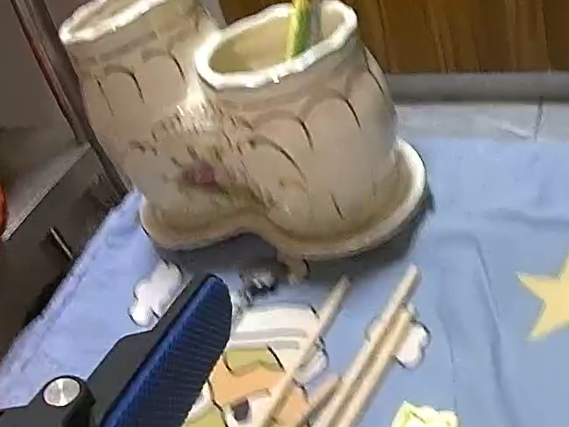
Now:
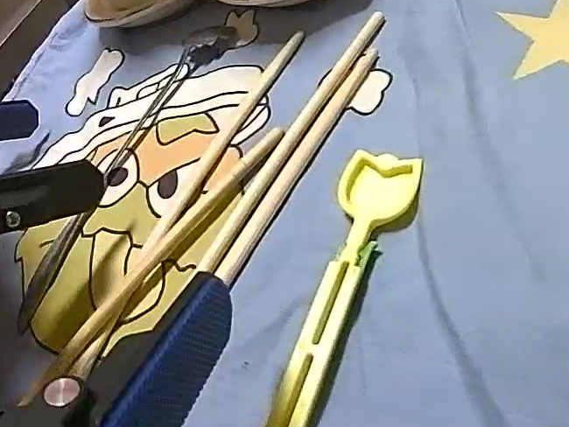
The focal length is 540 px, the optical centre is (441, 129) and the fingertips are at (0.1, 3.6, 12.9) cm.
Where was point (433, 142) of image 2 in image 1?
[465, 399]
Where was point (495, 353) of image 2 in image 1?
out of view
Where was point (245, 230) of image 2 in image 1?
out of view
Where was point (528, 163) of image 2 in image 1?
[540, 418]
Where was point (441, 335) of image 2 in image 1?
out of view
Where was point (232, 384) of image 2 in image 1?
out of view
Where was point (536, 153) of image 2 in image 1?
[546, 410]
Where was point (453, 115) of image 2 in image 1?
[482, 382]
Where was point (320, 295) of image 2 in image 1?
out of view
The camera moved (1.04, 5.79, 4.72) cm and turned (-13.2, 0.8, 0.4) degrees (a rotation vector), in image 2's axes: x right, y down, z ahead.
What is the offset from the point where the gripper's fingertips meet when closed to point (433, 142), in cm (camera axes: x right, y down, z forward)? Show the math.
Match in image 1: (465, 399)
Lens distortion: too large to triangulate
Depth ≈ 17.9 cm
Right of the camera = (x - centre x) * depth / focal length = (433 - 441) * 17.9 / 540 = -0.3 cm
Down from the camera = (y - centre y) * depth / focal length = (142 - 129) * 17.9 / 540 = 0.4 cm
From the fingertips = (right, down, depth) - fingertips = (-0.3, 0.4, 17.9) - (0.1, 3.6, 12.9) = (-0.4, -3.2, 5.0) cm
Between the fingers? no
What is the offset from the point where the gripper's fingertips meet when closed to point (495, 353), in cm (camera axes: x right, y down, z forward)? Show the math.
Match in image 1: out of view, so can't triangulate
Depth ≈ 12.6 cm
Right of the camera ≈ 1.3 cm
Down from the camera ≈ 5.6 cm
From the fingertips = (right, down, depth) - fingertips = (1.3, 5.6, 12.6) - (0.1, 3.6, 12.9) = (1.2, 2.0, -0.3) cm
Between the fingers? maybe
